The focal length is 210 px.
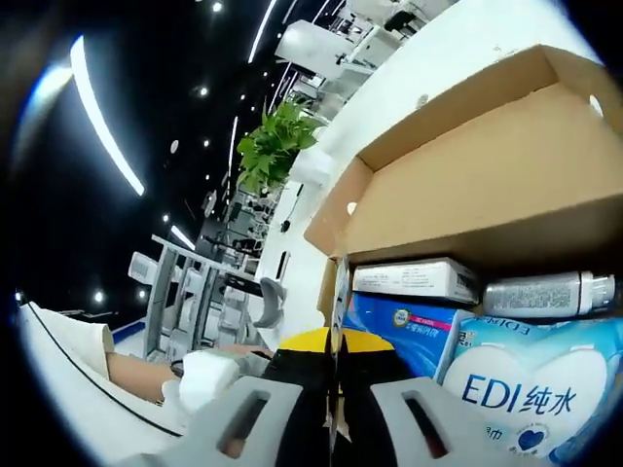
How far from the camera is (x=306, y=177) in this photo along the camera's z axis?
0.702 meters

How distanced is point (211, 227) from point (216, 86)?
2726mm

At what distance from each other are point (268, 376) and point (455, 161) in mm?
193

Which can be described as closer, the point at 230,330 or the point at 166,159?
the point at 230,330

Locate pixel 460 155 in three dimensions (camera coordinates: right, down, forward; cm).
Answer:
(11.2, -7.1, 13.8)

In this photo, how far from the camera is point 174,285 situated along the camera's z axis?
2.350m

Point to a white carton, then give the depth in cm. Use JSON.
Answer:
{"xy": [414, 279], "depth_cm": 14.5}

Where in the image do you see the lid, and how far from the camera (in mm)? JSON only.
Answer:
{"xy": [486, 165], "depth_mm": 106}

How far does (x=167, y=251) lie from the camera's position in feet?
5.681

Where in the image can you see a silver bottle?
(545, 292)

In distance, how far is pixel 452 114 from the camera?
0.519 ft

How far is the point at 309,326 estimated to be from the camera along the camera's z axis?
424 mm

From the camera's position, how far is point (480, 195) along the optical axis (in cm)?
9.8

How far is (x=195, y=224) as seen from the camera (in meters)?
3.853

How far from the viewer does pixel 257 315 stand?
0.977 meters

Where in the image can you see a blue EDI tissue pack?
(530, 394)

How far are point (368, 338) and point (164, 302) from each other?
2.754m

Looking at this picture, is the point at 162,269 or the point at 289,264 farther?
the point at 162,269

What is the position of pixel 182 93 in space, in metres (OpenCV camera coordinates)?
(-2.177, -2.146, 1.878)

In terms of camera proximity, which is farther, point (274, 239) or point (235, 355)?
point (274, 239)

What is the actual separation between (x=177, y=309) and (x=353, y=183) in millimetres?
3408
